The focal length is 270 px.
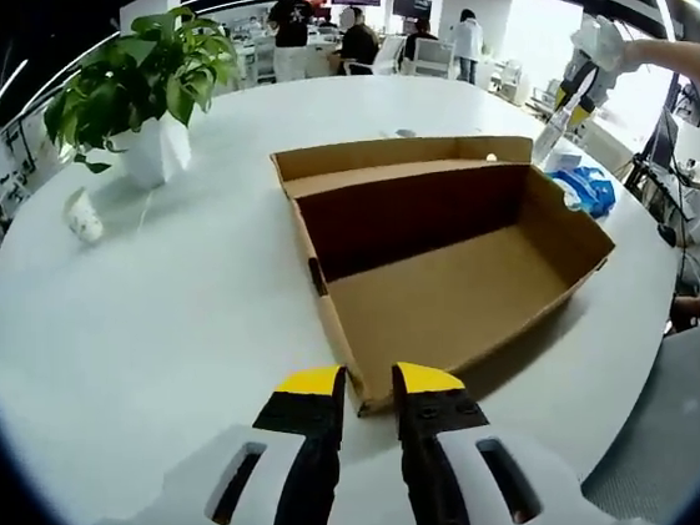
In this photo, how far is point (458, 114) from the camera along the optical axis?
1.940ft

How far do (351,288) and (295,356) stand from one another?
83 mm

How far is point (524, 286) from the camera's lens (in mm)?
249

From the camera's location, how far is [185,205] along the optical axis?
333mm

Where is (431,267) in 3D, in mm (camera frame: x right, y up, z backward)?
(84, -6, -267)

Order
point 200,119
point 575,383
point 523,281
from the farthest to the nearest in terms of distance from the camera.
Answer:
point 200,119 → point 523,281 → point 575,383

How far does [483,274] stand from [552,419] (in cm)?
17.6

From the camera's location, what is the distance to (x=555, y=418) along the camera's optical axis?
0.518 ft

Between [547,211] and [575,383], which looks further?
[547,211]

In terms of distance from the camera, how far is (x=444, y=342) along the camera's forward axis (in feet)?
0.70

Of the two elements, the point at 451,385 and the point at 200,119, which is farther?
the point at 200,119

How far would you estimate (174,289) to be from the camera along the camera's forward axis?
245mm

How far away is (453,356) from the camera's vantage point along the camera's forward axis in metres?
0.21

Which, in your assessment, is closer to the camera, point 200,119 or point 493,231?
point 493,231

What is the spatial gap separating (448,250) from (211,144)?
50.0 cm

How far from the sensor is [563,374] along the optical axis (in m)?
0.18

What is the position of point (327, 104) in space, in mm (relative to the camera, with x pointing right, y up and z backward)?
(-64, 402, -586)

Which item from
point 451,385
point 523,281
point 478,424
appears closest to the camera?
point 478,424

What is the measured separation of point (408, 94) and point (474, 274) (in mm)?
682

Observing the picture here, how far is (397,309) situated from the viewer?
236 millimetres

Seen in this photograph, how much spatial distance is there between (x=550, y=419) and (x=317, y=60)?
3.20 m

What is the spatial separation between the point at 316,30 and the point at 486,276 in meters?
5.33

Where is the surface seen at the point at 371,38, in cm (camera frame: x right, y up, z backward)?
(15.4, 214.2, -184.3)
